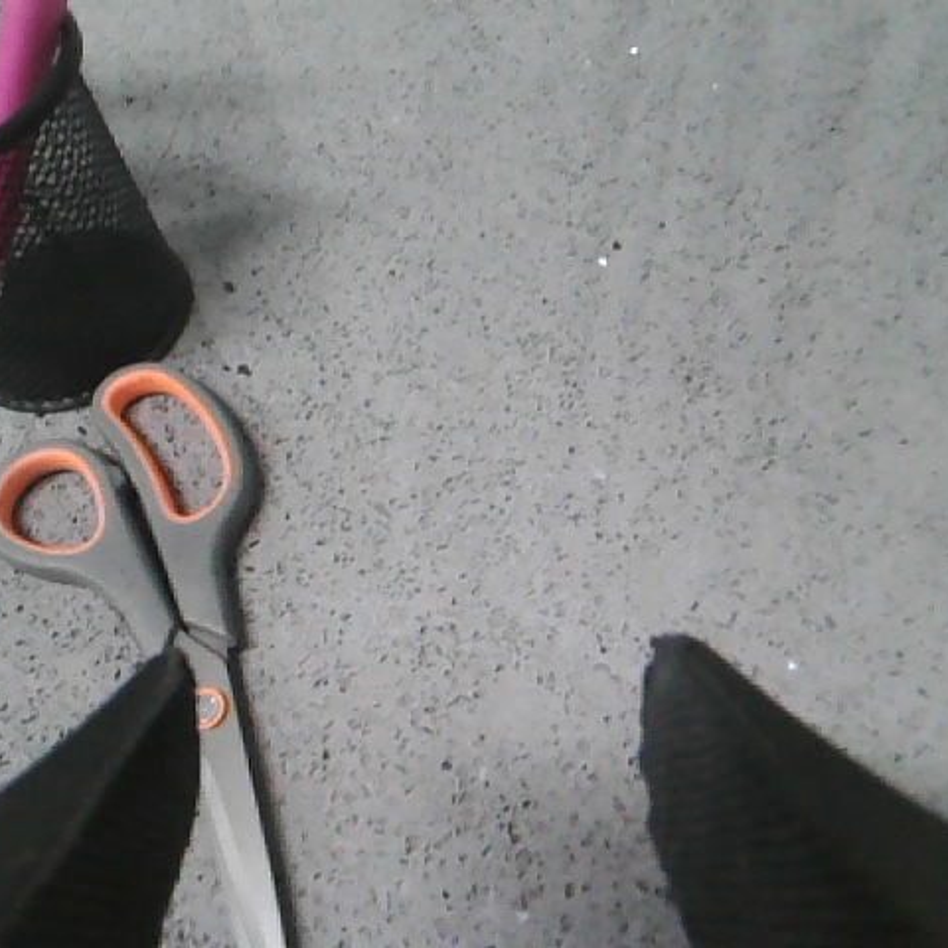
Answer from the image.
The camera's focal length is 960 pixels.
What about the scissors handle seen at (198, 538), within 30 centimetres of the jaw tips? Yes
